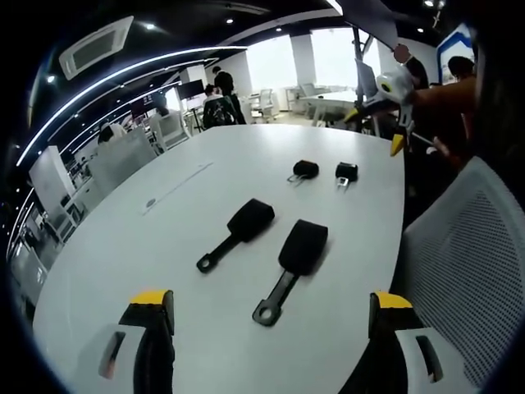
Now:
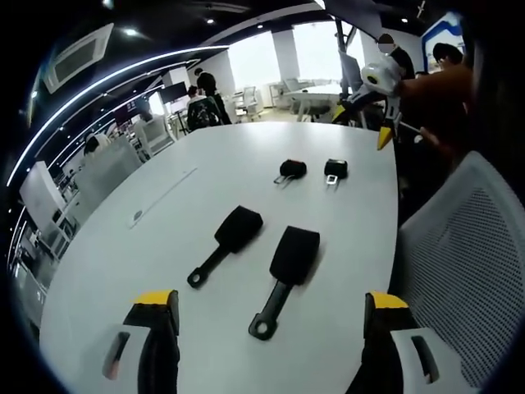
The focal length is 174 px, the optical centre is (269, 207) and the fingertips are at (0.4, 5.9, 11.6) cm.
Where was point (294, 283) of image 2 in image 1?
[300, 273]
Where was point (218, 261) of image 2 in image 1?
[229, 249]
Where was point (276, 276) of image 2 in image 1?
[283, 265]
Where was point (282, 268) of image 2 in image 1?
[290, 258]
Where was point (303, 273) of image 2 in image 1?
[309, 265]
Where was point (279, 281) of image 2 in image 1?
[286, 271]
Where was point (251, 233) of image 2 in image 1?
[263, 224]
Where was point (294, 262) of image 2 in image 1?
[302, 253]
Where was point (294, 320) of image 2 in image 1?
[298, 309]
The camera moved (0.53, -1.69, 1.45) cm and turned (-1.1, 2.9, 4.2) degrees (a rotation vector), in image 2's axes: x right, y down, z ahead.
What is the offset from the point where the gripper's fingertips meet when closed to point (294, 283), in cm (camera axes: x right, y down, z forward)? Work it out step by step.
Match in image 1: (300, 273)
Lens distortion: too large to triangulate
Estimated depth ≈ 20.4 cm
Right of the camera ≈ 3.1 cm
Down from the camera ≈ 9.6 cm
Offset = (right, down, depth) − fingertips = (3.1, 9.6, 20.4) − (0.4, 5.9, 11.6) = (2.7, 3.7, 8.8) cm
Between the fingers? no
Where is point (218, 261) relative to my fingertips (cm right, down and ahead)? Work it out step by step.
Match in image 1: (229, 249)
Lens distortion: too large to triangulate
Estimated depth ≈ 25.7 cm
Right of the camera ≈ -8.1 cm
Down from the camera ≈ 8.4 cm
Offset = (right, down, depth) − fingertips = (-8.1, 8.4, 25.7) − (0.4, 5.9, 11.6) = (-8.5, 2.5, 14.1) cm
Between the fingers? no
